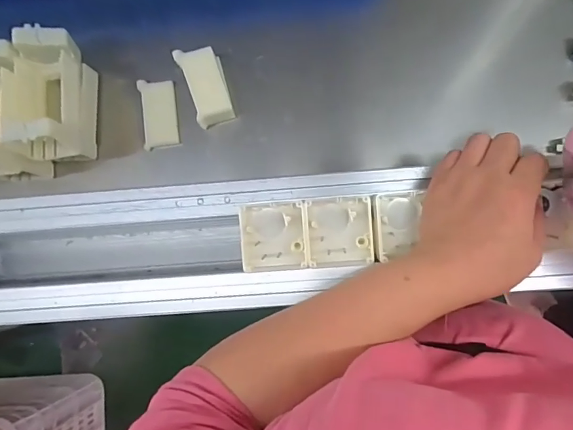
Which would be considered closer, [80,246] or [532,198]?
[532,198]

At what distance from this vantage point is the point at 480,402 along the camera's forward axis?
0.219m

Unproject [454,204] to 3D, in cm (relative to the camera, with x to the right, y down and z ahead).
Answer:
(11.3, -0.7, 28.6)

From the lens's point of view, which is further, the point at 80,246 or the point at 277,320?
the point at 80,246

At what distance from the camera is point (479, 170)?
0.288m

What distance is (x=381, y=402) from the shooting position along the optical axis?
21.1 cm

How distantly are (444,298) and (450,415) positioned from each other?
8.3cm

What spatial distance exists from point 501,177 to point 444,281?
7.8 centimetres

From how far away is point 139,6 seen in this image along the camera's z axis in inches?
22.06

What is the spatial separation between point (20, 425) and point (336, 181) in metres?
0.899

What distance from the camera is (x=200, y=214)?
1.191ft

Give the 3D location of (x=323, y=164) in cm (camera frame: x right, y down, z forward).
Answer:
(8.5, -11.2, 97.0)

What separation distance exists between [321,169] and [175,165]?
356 mm

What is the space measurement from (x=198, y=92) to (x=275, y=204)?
19.4 centimetres

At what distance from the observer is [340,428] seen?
20.2 centimetres

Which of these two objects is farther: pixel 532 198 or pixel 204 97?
pixel 204 97

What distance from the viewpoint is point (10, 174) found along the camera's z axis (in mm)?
465

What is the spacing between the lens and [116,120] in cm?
54.9

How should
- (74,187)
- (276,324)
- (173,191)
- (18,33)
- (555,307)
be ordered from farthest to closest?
1. (555,307)
2. (74,187)
3. (18,33)
4. (173,191)
5. (276,324)

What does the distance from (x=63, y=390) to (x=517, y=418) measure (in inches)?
44.40

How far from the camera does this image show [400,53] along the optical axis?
798 millimetres

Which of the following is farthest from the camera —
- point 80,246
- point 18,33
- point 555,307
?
point 555,307

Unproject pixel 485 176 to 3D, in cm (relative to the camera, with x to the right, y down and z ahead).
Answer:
(13.2, -2.5, 28.2)
